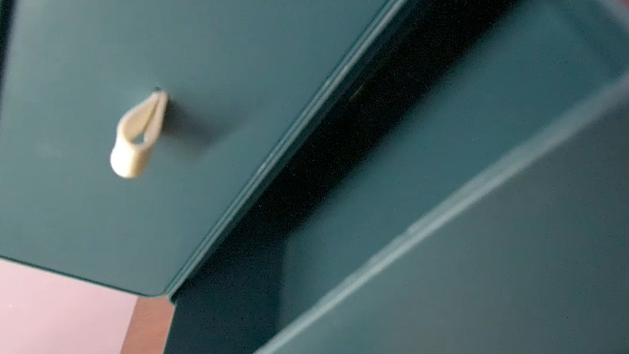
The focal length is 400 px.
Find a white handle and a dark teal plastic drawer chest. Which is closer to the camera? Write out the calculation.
White handle: at (142, 123), depth: about 10.5 cm
Dark teal plastic drawer chest: at (452, 219), depth: about 4.9 cm
Comparison: 4.9 < 10.5
Closer: dark teal plastic drawer chest
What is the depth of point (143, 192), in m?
0.133
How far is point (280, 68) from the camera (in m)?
0.106
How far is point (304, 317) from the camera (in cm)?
6.6
